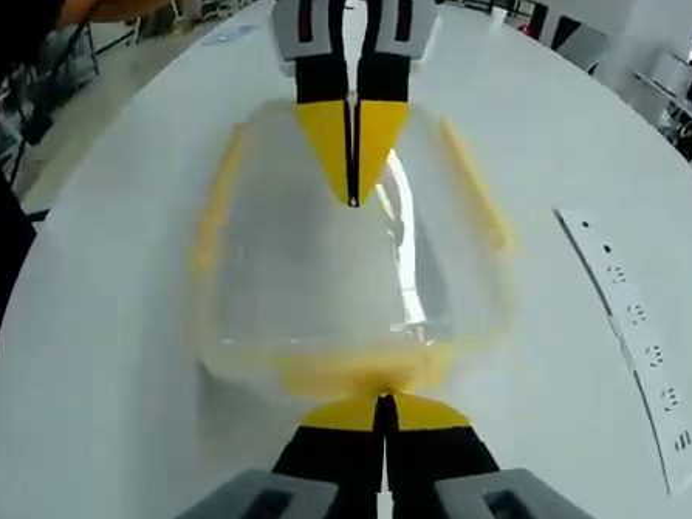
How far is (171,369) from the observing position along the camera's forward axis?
183 mm

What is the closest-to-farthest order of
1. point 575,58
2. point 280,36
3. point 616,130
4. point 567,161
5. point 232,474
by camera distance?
1. point 280,36
2. point 232,474
3. point 567,161
4. point 616,130
5. point 575,58

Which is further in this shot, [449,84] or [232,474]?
[449,84]

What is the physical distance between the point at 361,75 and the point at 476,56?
69.2 cm

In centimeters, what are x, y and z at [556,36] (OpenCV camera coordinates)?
(165.6, -183.7, 178.1)

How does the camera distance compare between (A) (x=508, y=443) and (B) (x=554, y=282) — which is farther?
(B) (x=554, y=282)

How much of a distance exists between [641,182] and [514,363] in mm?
418

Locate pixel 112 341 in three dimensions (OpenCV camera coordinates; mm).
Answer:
(-175, 60, 191)

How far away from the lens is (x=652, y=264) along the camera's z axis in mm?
239

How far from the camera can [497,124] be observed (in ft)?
1.27

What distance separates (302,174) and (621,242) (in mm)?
342

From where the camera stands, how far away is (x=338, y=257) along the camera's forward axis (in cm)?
24.1

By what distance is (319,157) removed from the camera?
5.52 inches

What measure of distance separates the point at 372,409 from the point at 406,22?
6.18 inches

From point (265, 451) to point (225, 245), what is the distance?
0.16 m

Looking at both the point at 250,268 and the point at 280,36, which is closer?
the point at 280,36

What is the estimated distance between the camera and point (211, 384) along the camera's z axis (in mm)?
179

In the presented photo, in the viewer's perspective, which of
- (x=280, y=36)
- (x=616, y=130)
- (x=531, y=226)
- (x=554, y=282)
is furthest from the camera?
(x=616, y=130)

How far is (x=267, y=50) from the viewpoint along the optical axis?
57.0 centimetres

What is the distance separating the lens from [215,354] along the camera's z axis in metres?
0.19

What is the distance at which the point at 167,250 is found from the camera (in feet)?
0.80

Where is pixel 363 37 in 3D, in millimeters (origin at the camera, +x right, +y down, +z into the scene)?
(26, -518, 640)

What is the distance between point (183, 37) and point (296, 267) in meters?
5.41
